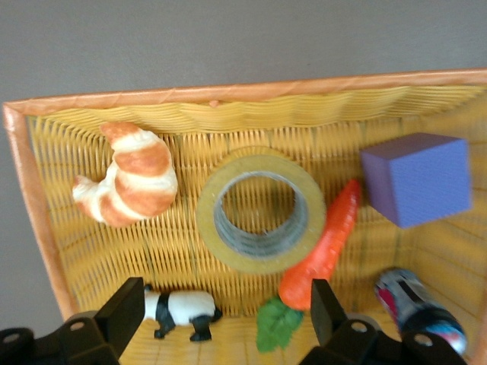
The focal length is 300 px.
In its own frame, the gripper should go toward the croissant by 0.09 metres left and 0.06 metres up.
To reach the purple block, the hand has to go right.
Centering the claw on the tape means moving it 0.03 metres right and 0.02 metres up.
The sideways correction needed to align the end effector with the little jar is 0.16 metres right.
Looking down the gripper's axis, the fingertips are behind the orange-yellow tray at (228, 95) by 0.07 metres.
The toy carrot lies ahead of the gripper tips, along the gripper axis, by 0.12 metres.
The fingertips would draw even with the tape after a forward move of 0.15 metres.
The little jar appears at a camera distance of 0.26 metres.
